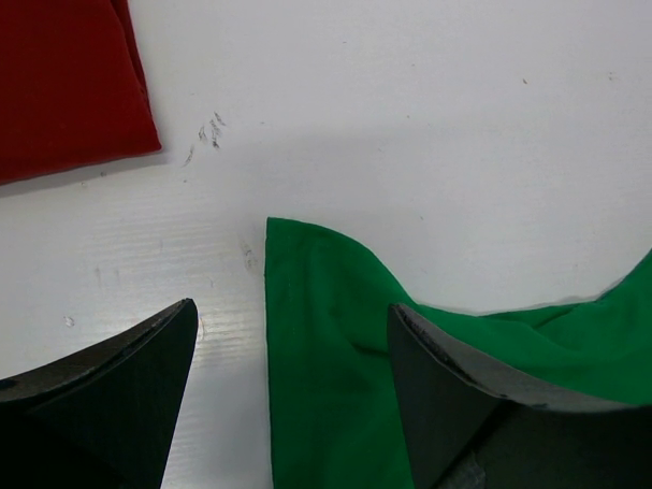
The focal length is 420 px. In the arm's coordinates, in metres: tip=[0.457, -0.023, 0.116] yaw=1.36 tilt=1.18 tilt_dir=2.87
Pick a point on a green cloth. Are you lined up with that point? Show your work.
Green cloth: pixel (341, 461)
Spot straight below the gripper: (271, 339)
Error right in the image ~ 0.040 m
Error up in the image ~ -0.065 m
Image right, in the arm's axes = (cos(yaw), sin(yaw)) = (cos(1.36), sin(1.36)) = (0.209, 0.978)
Image up, in the arm's axes = (-sin(yaw), cos(yaw)) = (-0.978, 0.209)
Move = error right * image right + error up * image up = 0.040 * (0.209, 0.978) + (-0.065) * (-0.978, 0.209) = (0.072, 0.026) m
Goal = tip + move = (0.457, -0.023) + (0.072, 0.026) = (0.529, 0.003) m
Distance to move = sqrt(0.072**2 + 0.026**2) = 0.077 m
Lined up (within 0.02 m)? 0.077 >= 0.02, so no
